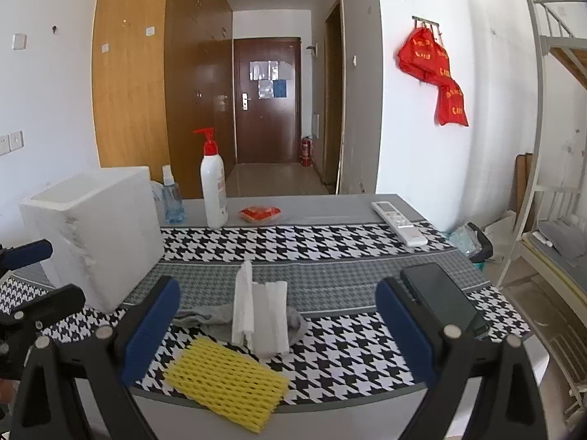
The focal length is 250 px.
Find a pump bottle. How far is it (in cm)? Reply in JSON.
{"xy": [213, 182], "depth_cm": 46.4}
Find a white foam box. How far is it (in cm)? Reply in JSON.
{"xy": [103, 241], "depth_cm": 26.4}
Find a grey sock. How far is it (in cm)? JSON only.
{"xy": [194, 316], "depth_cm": 25.7}
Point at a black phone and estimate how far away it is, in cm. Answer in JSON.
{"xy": [442, 298], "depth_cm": 27.5}
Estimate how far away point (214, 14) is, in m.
2.105
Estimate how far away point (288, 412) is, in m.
0.173
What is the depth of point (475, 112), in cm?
120.3
